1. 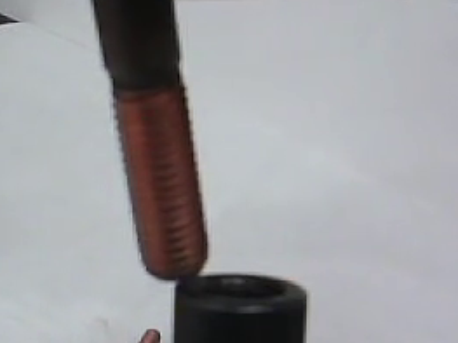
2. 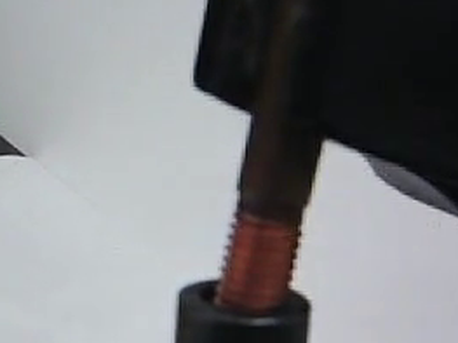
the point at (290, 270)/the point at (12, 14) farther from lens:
point at (12, 14)
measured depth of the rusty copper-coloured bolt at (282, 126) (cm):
10
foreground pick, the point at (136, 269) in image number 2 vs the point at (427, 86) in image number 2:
point at (427, 86) in image number 2
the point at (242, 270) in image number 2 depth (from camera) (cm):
10
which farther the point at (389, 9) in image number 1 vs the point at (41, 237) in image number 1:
point at (389, 9) in image number 1
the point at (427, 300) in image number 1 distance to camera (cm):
58
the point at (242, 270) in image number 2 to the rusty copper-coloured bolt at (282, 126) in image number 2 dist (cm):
2
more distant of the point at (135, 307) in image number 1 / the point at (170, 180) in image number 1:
point at (135, 307) in image number 1
